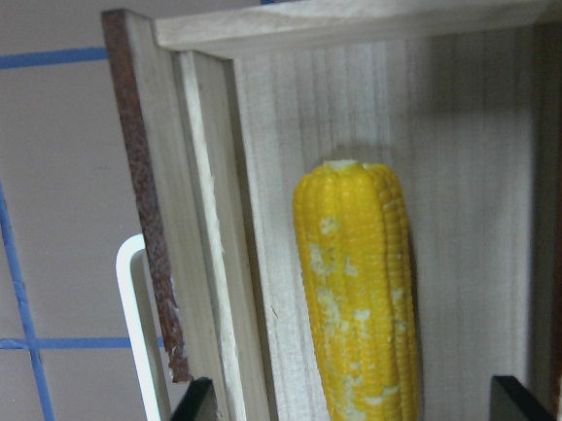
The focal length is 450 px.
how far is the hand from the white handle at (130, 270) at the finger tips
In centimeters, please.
11.6 cm in a straight line.

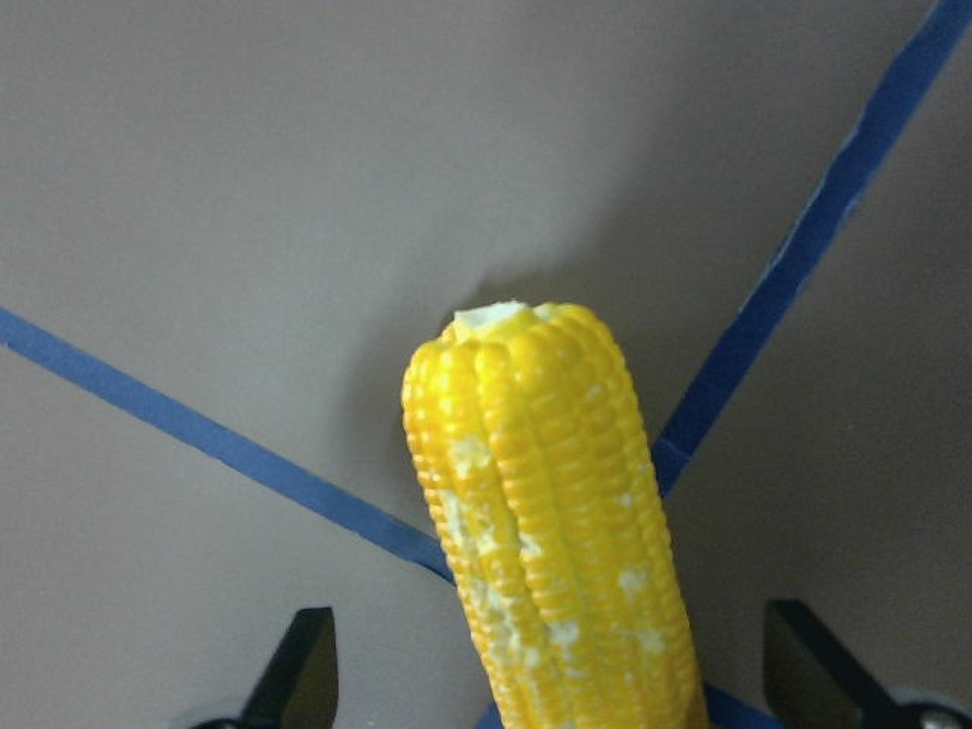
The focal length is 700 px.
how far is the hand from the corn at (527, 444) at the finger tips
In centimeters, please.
5.3 cm in a straight line.

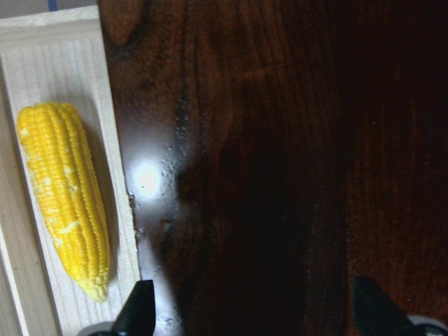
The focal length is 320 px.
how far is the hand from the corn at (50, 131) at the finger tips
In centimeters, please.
19.5 cm in a straight line.

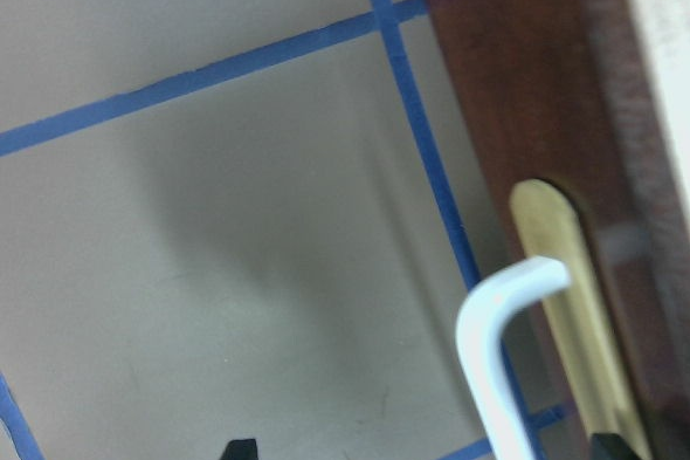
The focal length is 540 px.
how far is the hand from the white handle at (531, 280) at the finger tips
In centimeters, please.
6.0 cm in a straight line.

